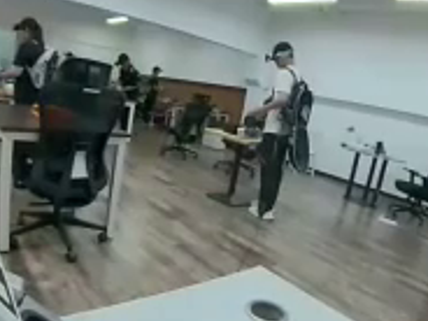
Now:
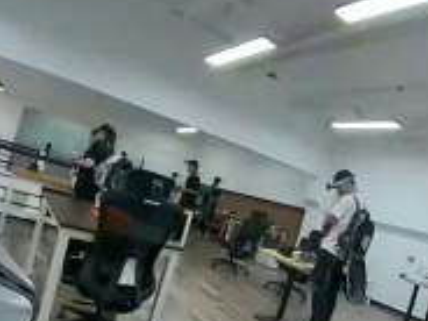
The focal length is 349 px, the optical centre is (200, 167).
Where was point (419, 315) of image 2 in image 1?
[361, 181]
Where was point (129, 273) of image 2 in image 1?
[80, 166]
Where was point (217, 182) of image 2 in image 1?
[156, 72]
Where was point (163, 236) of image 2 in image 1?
[108, 125]
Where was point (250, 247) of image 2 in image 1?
[195, 131]
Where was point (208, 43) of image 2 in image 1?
out of view
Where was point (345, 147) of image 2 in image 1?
[282, 22]
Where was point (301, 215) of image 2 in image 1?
[242, 94]
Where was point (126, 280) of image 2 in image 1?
[78, 173]
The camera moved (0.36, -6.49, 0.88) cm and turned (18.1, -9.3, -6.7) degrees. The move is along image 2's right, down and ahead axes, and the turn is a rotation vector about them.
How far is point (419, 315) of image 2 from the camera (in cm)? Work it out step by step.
In image 1: (361, 181)
Lens distortion: too large to triangulate
Depth ≈ 486.0 cm
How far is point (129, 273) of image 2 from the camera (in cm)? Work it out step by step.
In image 1: (80, 166)
Lens distortion: small
Corrected for the turn = (80, 166) rotated by (-18.1, 9.3, 6.7) degrees = (131, 266)
Shift in y = 266 − 273 = -7 px, too small to triangulate
Depth ≈ 207.4 cm
